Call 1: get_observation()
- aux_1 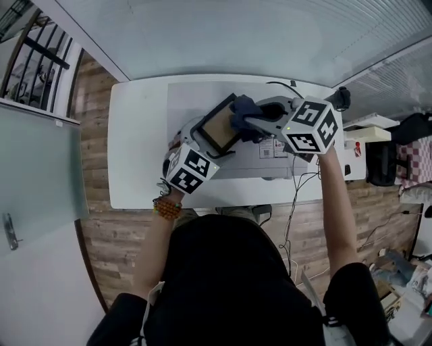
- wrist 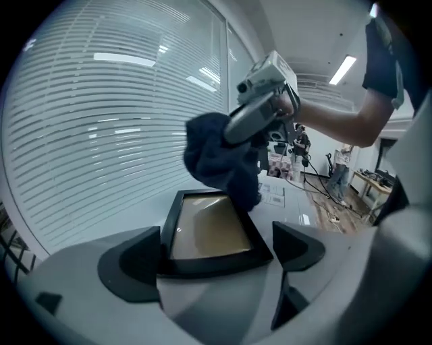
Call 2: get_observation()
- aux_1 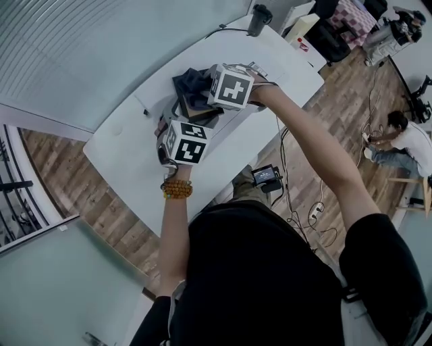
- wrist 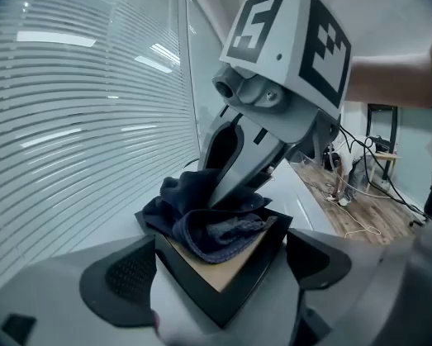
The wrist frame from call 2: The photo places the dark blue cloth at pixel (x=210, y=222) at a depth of 110mm.
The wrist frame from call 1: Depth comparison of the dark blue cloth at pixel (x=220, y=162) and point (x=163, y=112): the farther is point (x=163, y=112).
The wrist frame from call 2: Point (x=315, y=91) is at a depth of 52mm.
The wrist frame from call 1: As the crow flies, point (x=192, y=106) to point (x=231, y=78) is 483mm.
